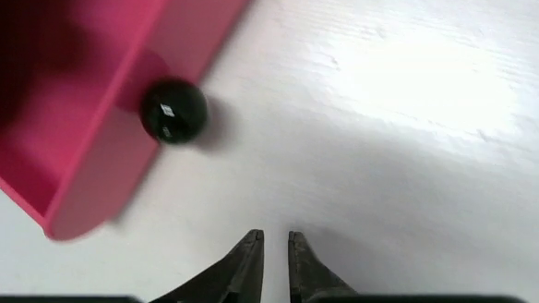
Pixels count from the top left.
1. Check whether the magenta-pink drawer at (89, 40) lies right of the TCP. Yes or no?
No.
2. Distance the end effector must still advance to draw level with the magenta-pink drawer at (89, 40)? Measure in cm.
10.8 cm.
